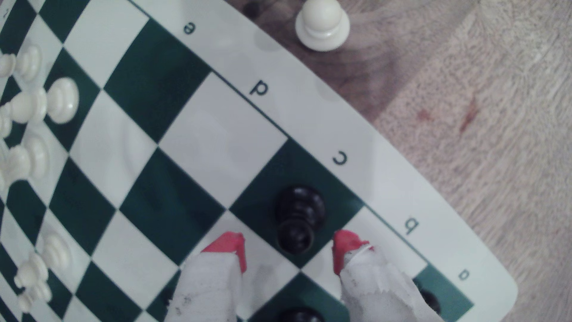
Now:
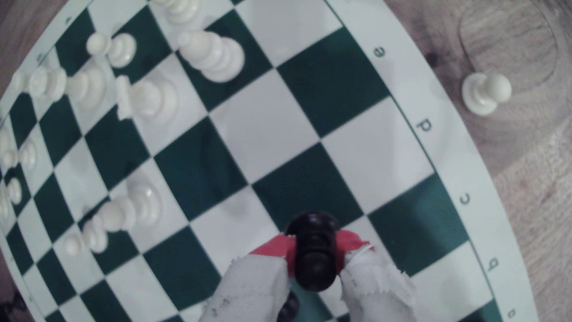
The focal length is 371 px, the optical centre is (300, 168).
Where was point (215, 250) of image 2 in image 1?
[118, 277]
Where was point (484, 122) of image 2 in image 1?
[339, 56]
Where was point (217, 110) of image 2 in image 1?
[73, 147]
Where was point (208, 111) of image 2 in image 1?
[68, 151]
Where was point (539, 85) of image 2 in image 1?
out of view
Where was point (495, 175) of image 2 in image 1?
[375, 116]
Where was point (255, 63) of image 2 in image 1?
[87, 90]
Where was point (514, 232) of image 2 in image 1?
[431, 178]
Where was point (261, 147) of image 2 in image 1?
[113, 169]
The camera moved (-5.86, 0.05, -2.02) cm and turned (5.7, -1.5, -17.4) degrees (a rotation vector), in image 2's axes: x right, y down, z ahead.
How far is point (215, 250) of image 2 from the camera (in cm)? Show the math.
Match in image 1: (118, 277)
Lens distortion: too large to triangulate
Depth ≈ 17.1 cm
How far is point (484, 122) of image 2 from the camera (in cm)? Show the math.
Match in image 1: (339, 56)
Lens distortion: too large to triangulate
Depth ≈ 15.0 cm
